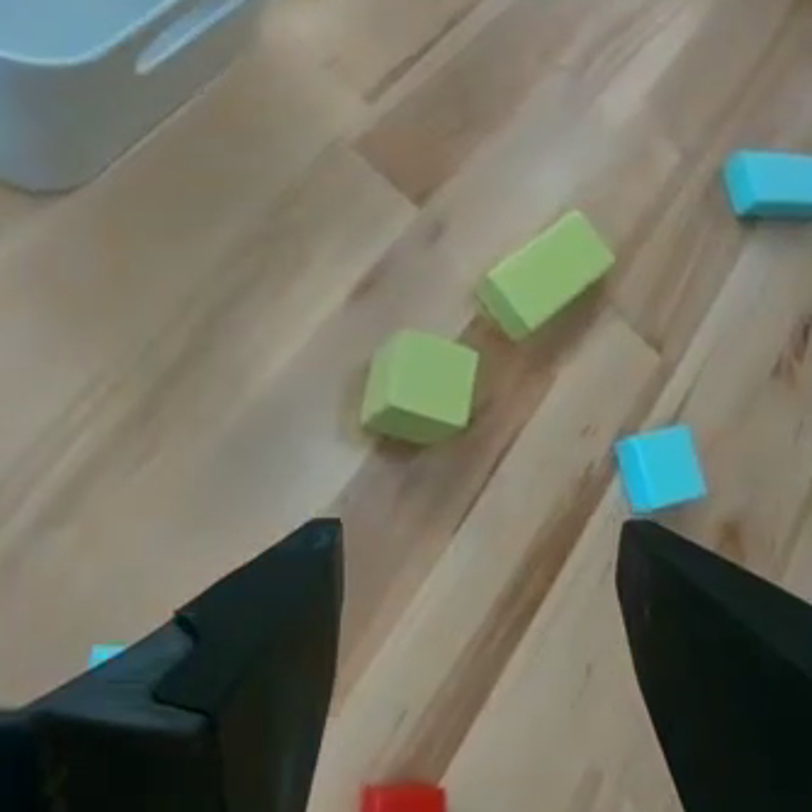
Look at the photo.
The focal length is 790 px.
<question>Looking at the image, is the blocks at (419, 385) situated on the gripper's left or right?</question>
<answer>left</answer>
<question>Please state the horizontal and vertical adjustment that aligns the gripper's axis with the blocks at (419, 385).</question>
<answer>Left: 0.012 meters and down: 0.025 meters.</answer>
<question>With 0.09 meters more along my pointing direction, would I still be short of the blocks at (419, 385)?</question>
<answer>Yes.</answer>
